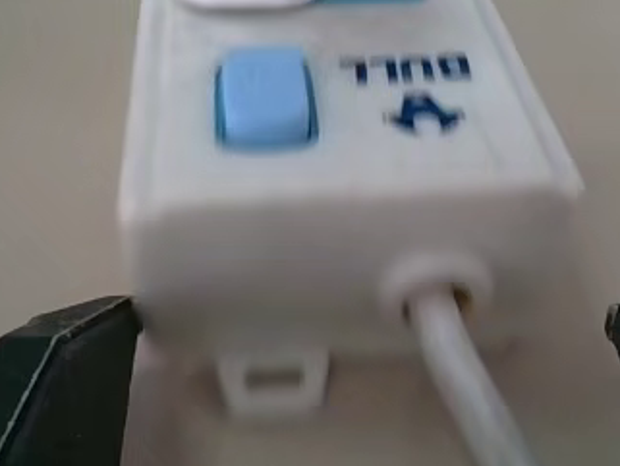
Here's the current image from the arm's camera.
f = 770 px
Give the depth of the blue switch at pixel <265, 99> relative to the camera.
Answer:
9.7cm.
Please tell me the depth of the spot at pixel <507, 99> as seen from the camera.
Answer:
10.4cm.
Estimate how far from the lens the spot at pixel <292, 138> is.
Answer:
9.5cm.
The spot at pixel <518, 103> — depth?
Answer:
10.3cm.
At what distance from the camera does the spot at pixel <138, 310> appear?
Answer:
10.1cm.
